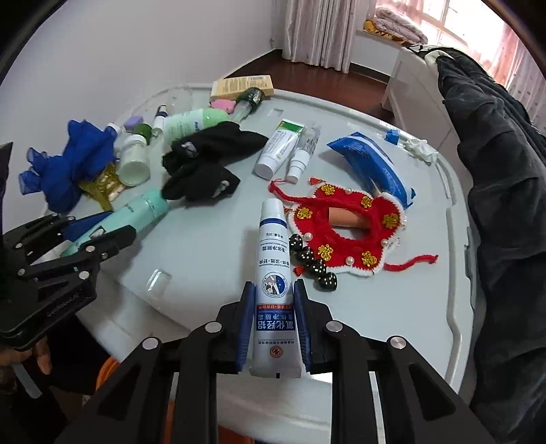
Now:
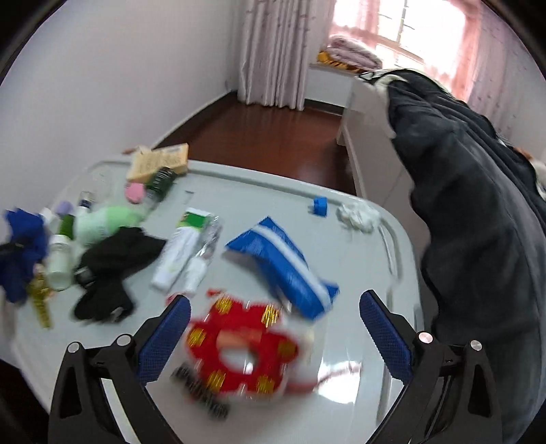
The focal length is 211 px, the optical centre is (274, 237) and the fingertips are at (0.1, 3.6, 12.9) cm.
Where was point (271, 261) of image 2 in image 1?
[370, 157]
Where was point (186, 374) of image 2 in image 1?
[296, 245]
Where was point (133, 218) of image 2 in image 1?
[231, 119]
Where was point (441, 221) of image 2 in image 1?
[483, 168]
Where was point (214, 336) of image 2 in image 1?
[321, 214]
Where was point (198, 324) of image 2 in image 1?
[305, 204]
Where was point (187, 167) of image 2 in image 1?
[273, 91]
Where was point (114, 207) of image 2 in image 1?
[208, 109]
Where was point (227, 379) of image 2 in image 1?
[336, 250]
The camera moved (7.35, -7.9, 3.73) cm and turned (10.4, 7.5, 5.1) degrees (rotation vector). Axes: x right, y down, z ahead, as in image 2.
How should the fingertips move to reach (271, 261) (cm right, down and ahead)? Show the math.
Match in image 1: (370, 157)
Lens distortion: too large to triangulate
Depth by eye ≈ 19.0 cm
Right of the camera = (x - centre x) × depth / focal length = (271 - 274) × 19.0 / 211 = -0.3 cm
Down from the camera = (y - centre y) × depth / focal length = (261 - 237) × 19.0 / 211 = 2.2 cm
From the fingertips = (right, down, depth) - fingertips = (-0.3, 2.2, 19.0) - (0.1, 3.6, 12.9) = (-0.4, -1.4, 6.1) cm
Between the fingers? no
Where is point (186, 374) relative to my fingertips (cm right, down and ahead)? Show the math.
Match in image 1: (296, 245)
Lens distortion: too large to triangulate
Depth by eye ≈ 14.0 cm
Right of the camera ≈ -7.5 cm
Down from the camera ≈ 11.6 cm
From the fingertips = (right, down, depth) - fingertips = (-7.5, 11.6, 14.0) - (0.1, 3.6, 12.9) = (-7.6, 8.0, 1.1) cm
Between the fingers? no
